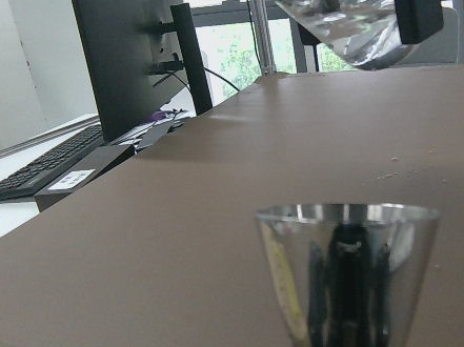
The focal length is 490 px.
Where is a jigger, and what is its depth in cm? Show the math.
Location: (345, 286)
Opposite edges: (276, 291), (420, 291)
Size in pixels = 420 − 276 = 144 px
Physical size ≈ 4.0 cm
Distance from the camera = focal length × physical size ÷ size in pixels = 490 × 4.0 ÷ 144 = 13.6 cm
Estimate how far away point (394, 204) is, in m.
0.570
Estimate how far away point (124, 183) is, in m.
0.748
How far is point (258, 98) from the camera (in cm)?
114.1
